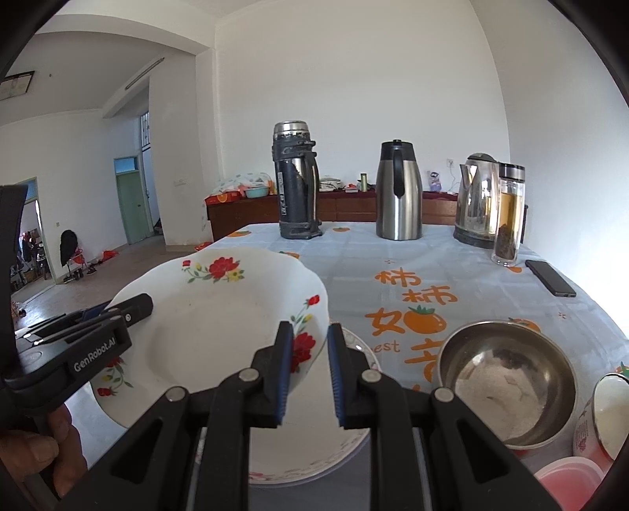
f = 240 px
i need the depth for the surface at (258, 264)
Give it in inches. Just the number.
7.7
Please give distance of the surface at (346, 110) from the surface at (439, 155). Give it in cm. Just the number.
110.7
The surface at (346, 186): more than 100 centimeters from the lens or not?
yes
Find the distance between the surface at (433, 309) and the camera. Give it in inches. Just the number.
11.4
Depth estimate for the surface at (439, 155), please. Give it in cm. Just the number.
206.4
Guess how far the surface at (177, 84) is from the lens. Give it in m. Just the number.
2.531
